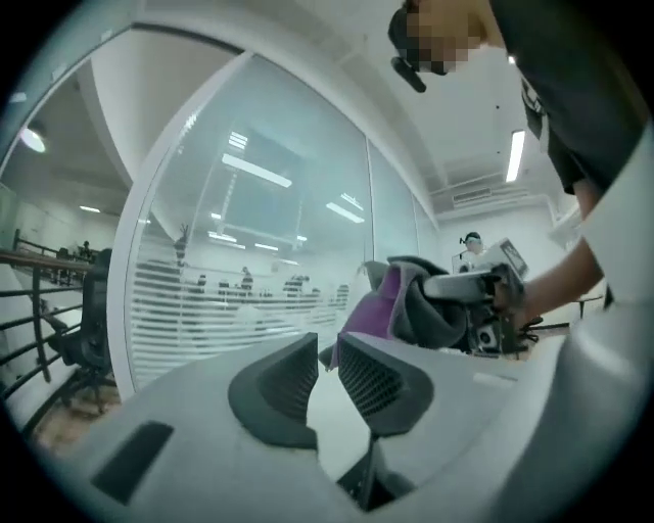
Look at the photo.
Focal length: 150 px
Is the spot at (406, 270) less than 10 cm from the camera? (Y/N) N
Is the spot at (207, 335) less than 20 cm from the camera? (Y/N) N
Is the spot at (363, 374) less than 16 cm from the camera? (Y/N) Y
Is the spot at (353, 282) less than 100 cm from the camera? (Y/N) Y
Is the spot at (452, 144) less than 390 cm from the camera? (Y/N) Y
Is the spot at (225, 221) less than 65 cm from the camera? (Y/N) Y
